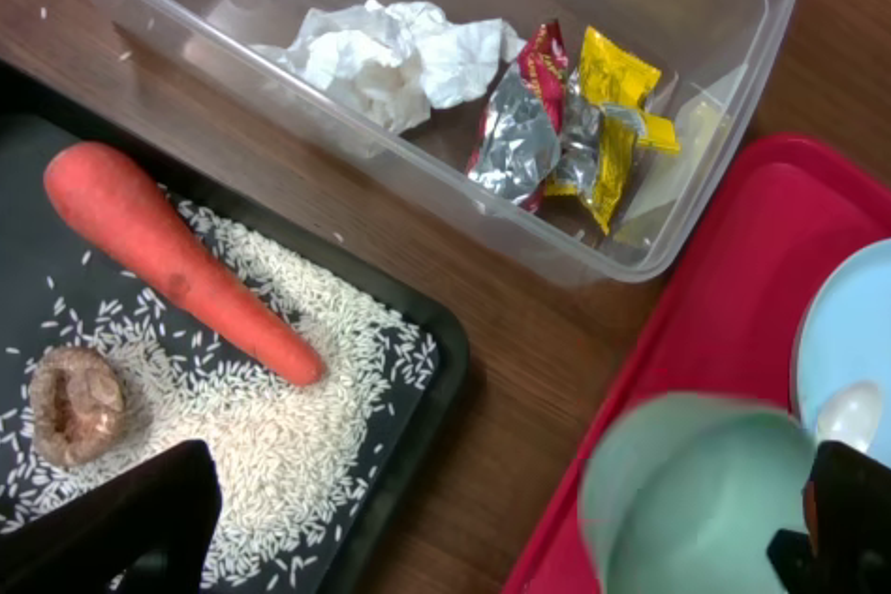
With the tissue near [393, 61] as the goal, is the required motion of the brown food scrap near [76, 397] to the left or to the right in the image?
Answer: Right.
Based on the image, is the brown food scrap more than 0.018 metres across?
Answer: Yes.
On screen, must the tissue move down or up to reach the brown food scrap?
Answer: Down.
